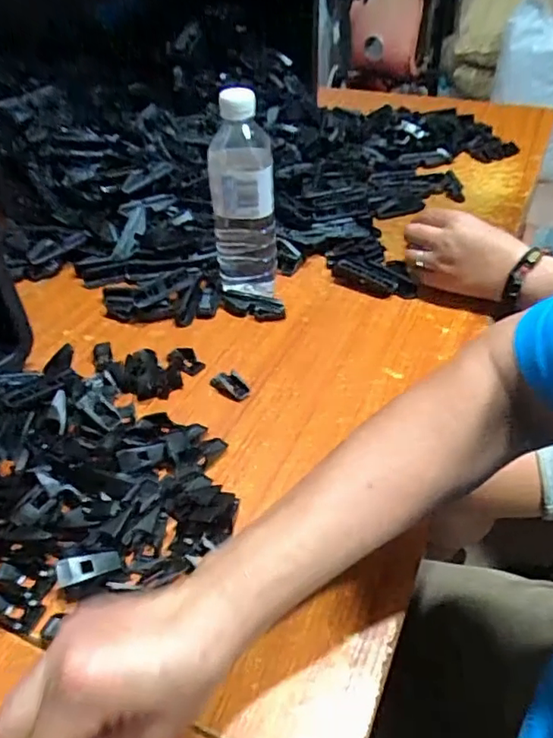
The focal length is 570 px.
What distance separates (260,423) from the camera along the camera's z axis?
1.639 feet

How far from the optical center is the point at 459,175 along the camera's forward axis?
2.921 feet

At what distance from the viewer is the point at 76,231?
0.727m

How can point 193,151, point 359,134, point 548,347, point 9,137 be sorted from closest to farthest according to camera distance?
point 548,347
point 9,137
point 193,151
point 359,134

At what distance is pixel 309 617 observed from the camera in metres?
0.365

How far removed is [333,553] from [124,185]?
58.6cm

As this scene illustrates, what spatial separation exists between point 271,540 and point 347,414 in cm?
20.6

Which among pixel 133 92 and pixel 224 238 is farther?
pixel 133 92

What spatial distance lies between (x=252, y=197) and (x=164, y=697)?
17.32 inches

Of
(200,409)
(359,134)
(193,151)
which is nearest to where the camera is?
(200,409)

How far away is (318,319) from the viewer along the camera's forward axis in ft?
2.013

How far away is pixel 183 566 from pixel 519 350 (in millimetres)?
254

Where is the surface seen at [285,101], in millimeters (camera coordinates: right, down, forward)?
(16, -477, 1018)

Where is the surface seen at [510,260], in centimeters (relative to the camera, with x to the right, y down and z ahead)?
(24.1, -11.2, 58.7)

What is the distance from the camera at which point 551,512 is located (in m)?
0.593

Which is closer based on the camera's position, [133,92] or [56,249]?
[56,249]

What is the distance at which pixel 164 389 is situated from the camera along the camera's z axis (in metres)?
0.533

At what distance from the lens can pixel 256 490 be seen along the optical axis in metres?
0.446

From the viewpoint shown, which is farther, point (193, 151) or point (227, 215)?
point (193, 151)

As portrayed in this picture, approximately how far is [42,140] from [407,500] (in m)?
0.713

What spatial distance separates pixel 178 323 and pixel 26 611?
32.3cm

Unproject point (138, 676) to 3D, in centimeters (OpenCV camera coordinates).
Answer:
(-6.5, 14.5, 27.1)

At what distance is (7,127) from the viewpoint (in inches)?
29.54
